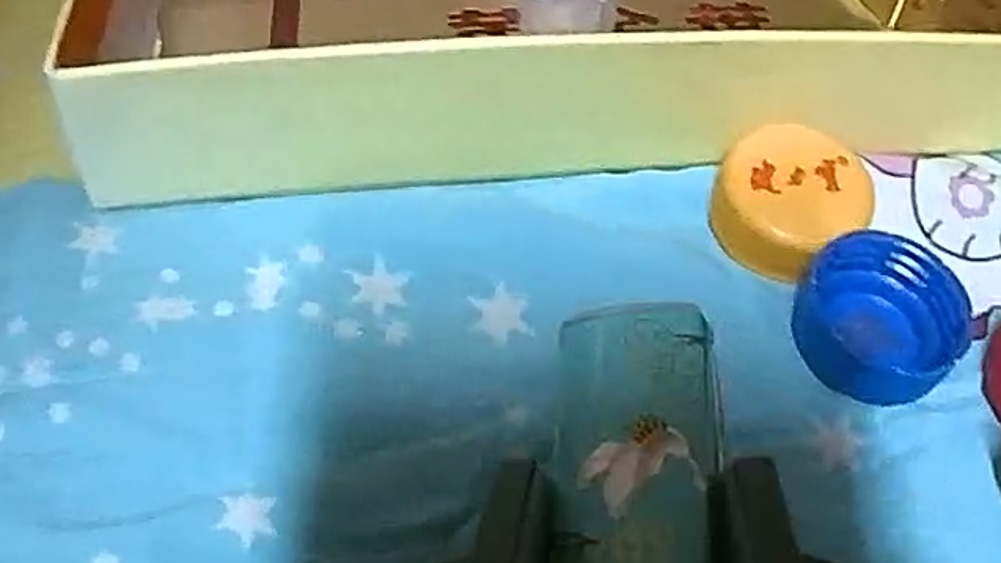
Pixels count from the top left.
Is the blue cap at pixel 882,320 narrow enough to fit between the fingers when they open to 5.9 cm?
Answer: Yes.
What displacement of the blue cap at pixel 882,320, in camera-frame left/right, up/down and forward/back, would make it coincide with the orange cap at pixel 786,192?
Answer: Left by 1.7 cm; up by 2.3 cm; forward by 0.5 cm.
